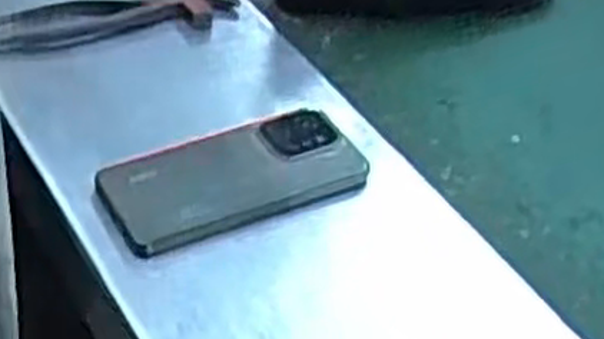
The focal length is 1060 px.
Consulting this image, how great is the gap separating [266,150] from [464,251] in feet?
0.486

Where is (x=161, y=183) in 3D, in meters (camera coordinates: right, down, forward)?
(-0.092, 0.009, 0.690)

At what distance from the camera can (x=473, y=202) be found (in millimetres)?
754

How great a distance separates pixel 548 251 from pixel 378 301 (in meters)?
0.154

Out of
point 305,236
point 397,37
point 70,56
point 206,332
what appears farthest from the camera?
point 397,37

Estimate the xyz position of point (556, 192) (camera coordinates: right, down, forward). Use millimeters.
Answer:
(181, 16, 773)

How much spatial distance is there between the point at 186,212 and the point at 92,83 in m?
0.170

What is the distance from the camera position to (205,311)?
2.057 feet

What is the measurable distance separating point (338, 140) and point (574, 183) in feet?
0.604

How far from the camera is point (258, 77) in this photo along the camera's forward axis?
31.67 inches

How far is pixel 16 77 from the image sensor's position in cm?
78.3

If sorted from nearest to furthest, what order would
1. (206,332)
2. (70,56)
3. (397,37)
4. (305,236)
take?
(206,332), (305,236), (70,56), (397,37)

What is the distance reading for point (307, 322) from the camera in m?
0.627

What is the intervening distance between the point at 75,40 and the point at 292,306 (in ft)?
1.033

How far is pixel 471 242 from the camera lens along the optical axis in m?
0.677

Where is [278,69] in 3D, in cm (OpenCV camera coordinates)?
(-1.8, -7.7, 81.2)

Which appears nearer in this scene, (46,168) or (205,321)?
(205,321)

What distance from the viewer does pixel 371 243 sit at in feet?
2.217

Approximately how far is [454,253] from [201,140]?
0.189 m

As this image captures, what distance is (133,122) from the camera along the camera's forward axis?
0.758 m

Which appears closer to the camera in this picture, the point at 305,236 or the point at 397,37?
the point at 305,236

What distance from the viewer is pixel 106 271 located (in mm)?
635

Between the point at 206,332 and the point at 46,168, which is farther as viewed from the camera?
the point at 46,168
